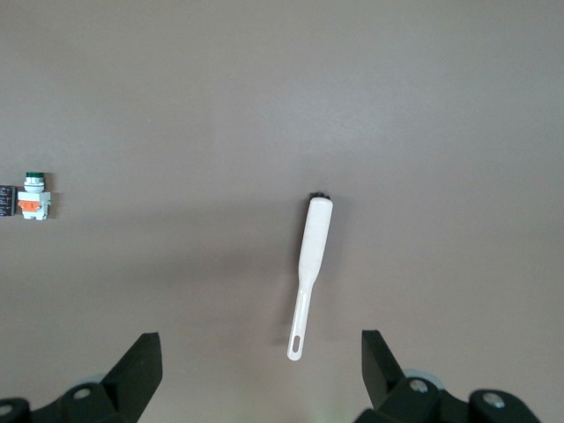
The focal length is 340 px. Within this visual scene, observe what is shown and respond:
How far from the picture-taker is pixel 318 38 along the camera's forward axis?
1.843 ft

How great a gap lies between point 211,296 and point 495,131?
1.939 ft

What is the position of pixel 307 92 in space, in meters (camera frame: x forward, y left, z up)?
(0.577, -0.039, 0.205)

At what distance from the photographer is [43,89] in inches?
22.86

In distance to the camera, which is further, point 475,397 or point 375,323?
point 375,323

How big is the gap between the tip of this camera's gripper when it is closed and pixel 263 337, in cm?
52.9

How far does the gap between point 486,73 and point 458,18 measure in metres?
0.101

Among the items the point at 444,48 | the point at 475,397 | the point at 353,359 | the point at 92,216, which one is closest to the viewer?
the point at 475,397

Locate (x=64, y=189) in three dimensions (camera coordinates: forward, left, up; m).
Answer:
(0.612, 0.397, 0.042)

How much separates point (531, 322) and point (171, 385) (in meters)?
0.717

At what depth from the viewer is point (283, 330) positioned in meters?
0.657

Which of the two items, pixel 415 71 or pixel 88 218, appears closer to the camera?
pixel 415 71

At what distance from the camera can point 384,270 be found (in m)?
0.634

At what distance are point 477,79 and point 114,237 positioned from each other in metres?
0.698

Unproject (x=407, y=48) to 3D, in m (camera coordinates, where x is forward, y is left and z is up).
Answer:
(0.564, -0.205, 0.273)

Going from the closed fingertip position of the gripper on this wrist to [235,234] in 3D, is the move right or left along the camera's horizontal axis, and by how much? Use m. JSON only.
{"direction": "left", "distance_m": 0.078}

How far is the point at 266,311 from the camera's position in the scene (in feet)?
2.133

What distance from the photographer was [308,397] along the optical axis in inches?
26.88

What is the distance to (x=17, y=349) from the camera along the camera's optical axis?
2.189 ft

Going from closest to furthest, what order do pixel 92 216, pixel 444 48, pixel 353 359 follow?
pixel 444 48, pixel 92 216, pixel 353 359

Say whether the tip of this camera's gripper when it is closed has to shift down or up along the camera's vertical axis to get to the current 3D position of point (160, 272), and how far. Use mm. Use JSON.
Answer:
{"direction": "down", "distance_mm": 52}

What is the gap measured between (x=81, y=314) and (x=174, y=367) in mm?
209

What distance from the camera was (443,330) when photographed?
0.654 m

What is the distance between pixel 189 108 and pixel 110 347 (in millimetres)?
485

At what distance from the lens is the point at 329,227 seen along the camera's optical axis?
620 mm

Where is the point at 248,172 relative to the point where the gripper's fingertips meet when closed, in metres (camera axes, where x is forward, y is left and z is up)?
(0.438, 0.053, 0.131)

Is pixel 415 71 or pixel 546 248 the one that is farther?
pixel 546 248
